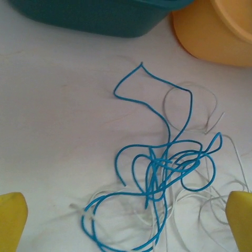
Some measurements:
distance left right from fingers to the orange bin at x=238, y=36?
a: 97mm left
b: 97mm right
b
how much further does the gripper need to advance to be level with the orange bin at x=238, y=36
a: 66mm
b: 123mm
b
